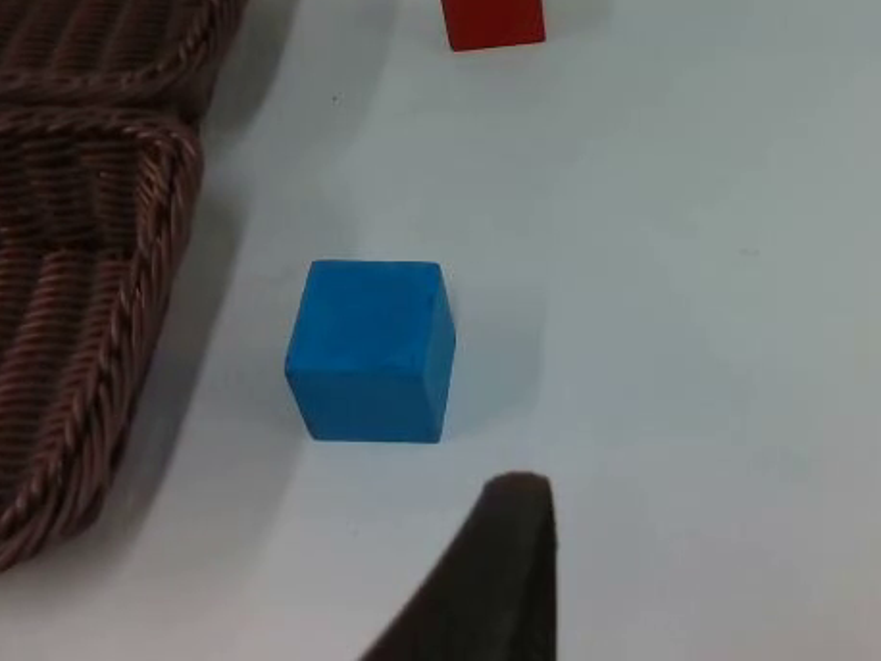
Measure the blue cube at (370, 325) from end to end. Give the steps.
Physical size ~ 6.7 cm
Edges: (367, 441), (373, 262)
Apparent size = sqrt((373 - 367)**2 + (441 - 262)**2) = 179 px
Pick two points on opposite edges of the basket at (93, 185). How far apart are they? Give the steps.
Physical size ~ 15.8 cm
Edges: (97, 110), (97, 514)
Apparent size = 514 - 110 = 404 px
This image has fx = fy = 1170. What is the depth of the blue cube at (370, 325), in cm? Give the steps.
Distance from the camera = focal length * physical size / apparent size = 1170 * 6.7 / 179 = 43.8 cm
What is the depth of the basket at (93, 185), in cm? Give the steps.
Distance from the camera = focal length * physical size / apparent size = 1170 * 15.8 / 404 = 45.8 cm
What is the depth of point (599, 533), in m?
0.414
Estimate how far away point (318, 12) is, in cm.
60.9
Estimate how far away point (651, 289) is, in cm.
48.3
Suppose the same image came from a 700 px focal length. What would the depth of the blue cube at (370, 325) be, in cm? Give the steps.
Distance from the camera = focal length * physical size / apparent size = 700 * 6.7 / 179 = 26.2 cm
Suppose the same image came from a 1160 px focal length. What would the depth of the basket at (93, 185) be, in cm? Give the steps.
Distance from the camera = focal length * physical size / apparent size = 1160 * 15.8 / 404 = 45.4 cm
